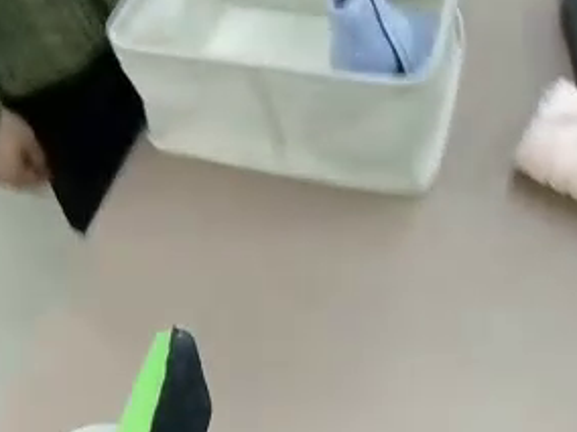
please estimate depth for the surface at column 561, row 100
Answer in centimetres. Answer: 59.3
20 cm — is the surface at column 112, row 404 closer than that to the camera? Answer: No
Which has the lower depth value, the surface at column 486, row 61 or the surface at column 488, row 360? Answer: surface at column 488, row 360
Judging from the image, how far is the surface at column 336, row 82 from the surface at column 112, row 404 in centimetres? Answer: 30.9
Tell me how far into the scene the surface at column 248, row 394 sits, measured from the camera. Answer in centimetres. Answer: 56.3
